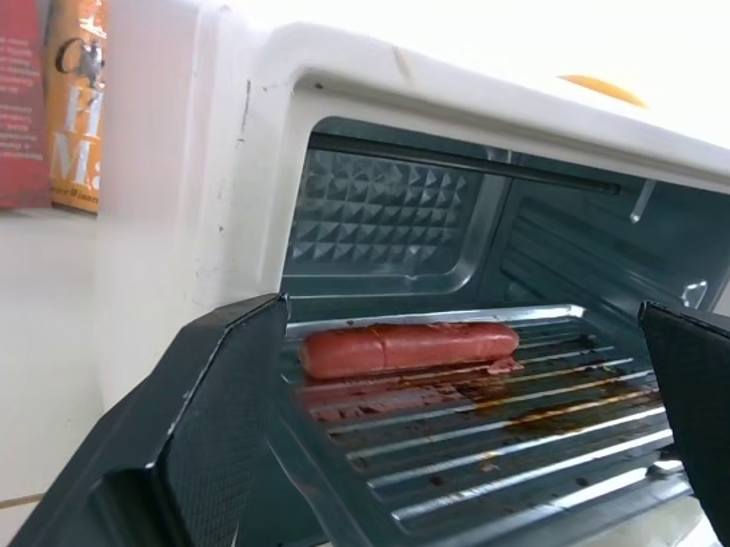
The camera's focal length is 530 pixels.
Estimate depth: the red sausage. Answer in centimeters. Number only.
24.3

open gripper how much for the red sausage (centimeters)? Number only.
2.2

